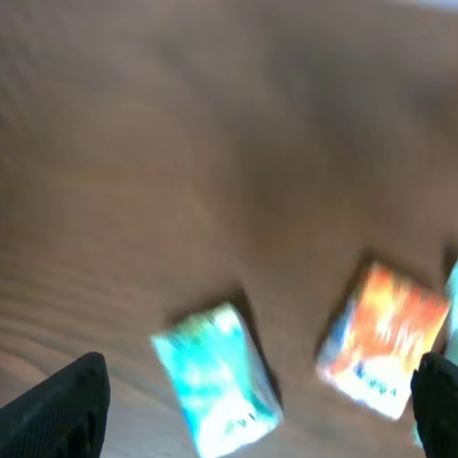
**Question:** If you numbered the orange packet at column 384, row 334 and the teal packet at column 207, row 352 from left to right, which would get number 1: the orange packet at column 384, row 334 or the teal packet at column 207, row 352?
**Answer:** the teal packet

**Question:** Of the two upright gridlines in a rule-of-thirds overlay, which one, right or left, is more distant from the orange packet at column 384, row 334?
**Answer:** left

